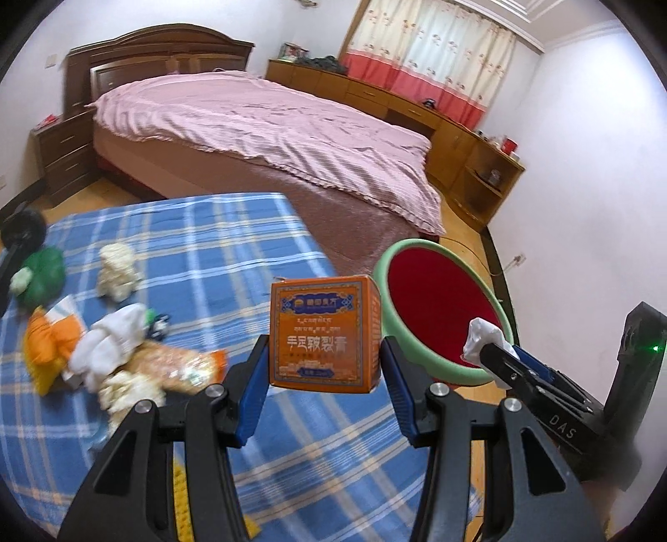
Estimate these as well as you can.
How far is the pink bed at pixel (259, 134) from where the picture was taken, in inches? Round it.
32 inches
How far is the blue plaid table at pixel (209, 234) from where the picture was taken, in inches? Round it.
12 inches
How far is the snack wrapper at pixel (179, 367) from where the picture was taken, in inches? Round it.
7 inches
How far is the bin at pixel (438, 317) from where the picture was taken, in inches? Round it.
19 inches
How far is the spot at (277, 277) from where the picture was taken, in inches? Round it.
12 inches
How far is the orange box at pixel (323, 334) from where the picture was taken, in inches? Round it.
4 inches
